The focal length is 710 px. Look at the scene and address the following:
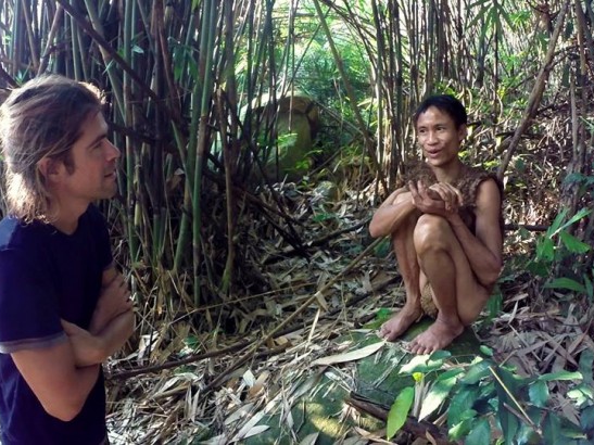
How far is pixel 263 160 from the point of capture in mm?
3405

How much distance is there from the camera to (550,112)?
3.23m

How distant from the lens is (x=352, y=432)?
7.29 feet

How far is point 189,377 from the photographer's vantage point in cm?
268

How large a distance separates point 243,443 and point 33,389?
1068mm

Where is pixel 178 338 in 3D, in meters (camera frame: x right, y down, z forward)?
(-0.48, 0.47, 2.85)

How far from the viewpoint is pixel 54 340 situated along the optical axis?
54.5 inches

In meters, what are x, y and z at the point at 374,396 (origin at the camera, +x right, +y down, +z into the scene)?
(0.25, 0.56, 2.29)

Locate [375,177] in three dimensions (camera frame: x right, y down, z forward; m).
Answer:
(0.44, -0.25, 3.98)

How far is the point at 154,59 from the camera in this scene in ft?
8.67

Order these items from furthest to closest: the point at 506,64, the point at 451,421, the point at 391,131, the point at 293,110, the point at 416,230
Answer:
the point at 293,110
the point at 506,64
the point at 391,131
the point at 416,230
the point at 451,421

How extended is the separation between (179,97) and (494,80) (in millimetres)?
1865

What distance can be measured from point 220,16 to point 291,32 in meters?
0.66

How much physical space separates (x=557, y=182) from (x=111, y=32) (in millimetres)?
1994

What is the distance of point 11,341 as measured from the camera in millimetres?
1348

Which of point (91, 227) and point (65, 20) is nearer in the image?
point (91, 227)

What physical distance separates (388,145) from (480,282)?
1.46 m

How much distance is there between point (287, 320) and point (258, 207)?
2.34ft

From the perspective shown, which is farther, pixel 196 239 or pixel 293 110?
pixel 293 110

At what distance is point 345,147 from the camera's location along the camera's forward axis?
186 inches

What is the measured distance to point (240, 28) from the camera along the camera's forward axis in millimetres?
3103

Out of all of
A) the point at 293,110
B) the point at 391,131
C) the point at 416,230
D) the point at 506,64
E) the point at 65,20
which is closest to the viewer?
the point at 416,230

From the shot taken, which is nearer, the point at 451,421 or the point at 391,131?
the point at 451,421
